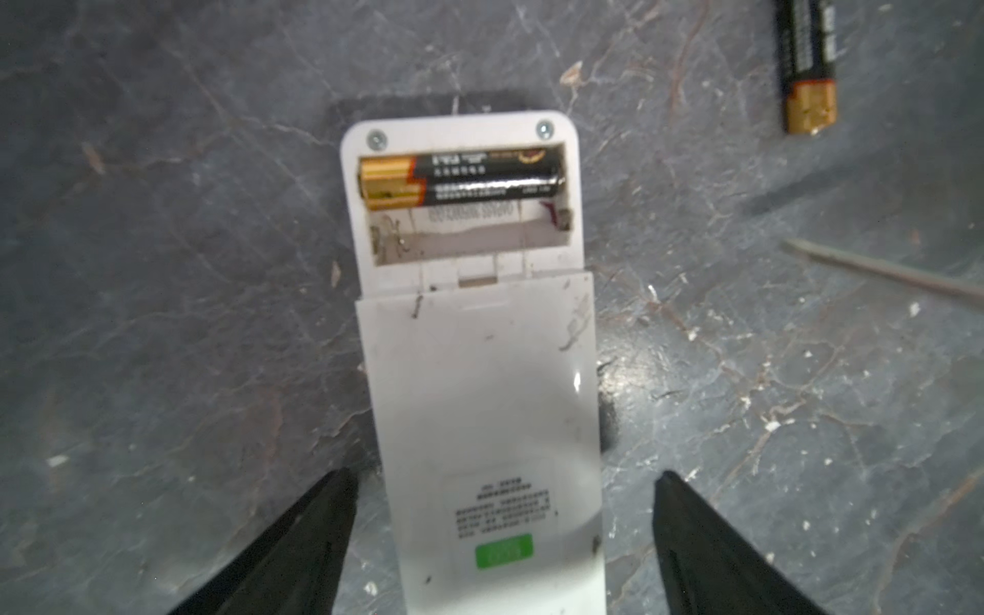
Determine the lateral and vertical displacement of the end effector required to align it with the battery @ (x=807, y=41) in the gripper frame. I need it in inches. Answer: The alignment correction needed for the battery @ (x=807, y=41) in gripper coordinates is 3.2in right and 4.1in up.
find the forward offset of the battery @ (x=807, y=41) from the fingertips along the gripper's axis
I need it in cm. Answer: Moving straight along its axis, the tool tip reaches the level of the battery @ (x=807, y=41) after 4.5cm.
